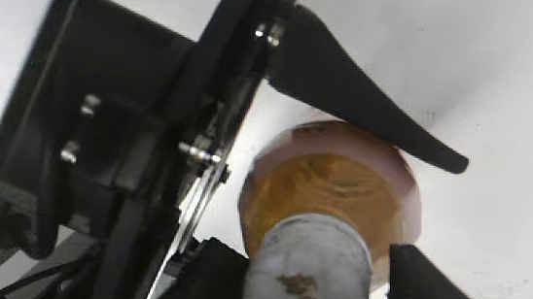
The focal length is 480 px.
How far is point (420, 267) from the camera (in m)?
0.104
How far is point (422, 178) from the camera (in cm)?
32.0
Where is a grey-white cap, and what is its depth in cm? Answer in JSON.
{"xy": [309, 270], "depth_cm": 10.6}
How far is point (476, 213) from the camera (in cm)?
32.1
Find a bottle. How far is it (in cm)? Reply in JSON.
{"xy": [329, 196], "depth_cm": 14.1}
